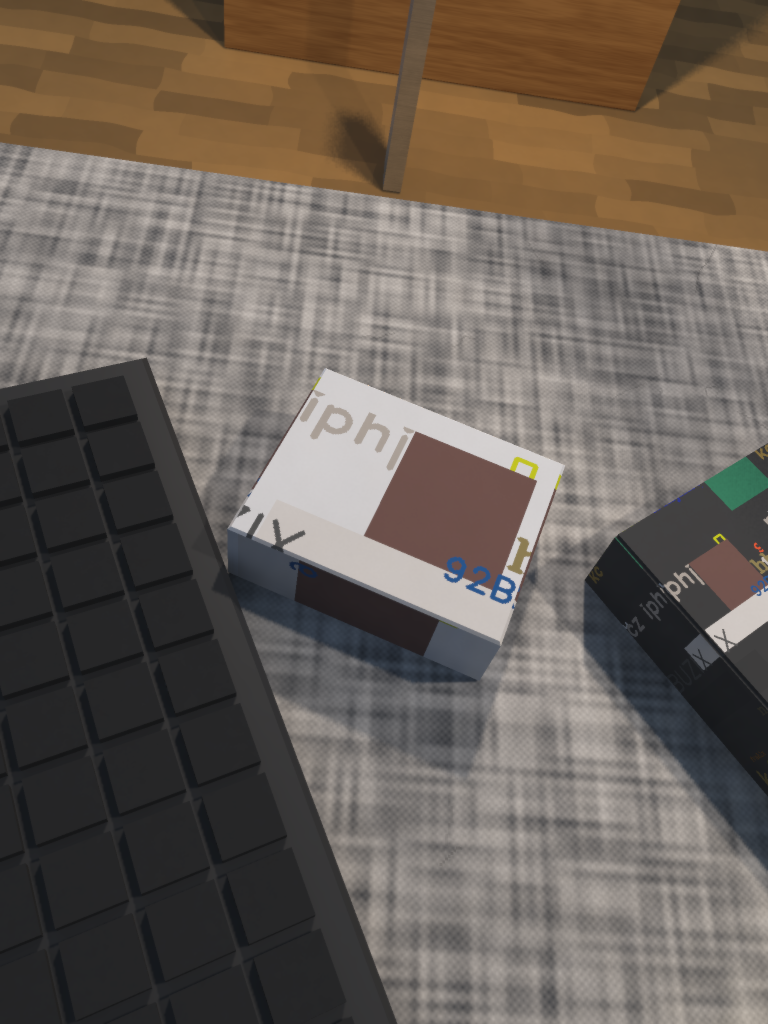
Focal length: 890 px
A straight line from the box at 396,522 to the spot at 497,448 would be 4.3 cm long.
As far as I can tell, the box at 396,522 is 25.2 cm from the camera.
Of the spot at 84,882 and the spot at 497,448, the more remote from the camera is the spot at 497,448.
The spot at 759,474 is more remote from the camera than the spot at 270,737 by 5.2 cm.
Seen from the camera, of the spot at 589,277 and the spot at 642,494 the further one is the spot at 589,277.
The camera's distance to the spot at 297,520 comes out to 24.7 cm.
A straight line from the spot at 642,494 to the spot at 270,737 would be 15.4 cm long.
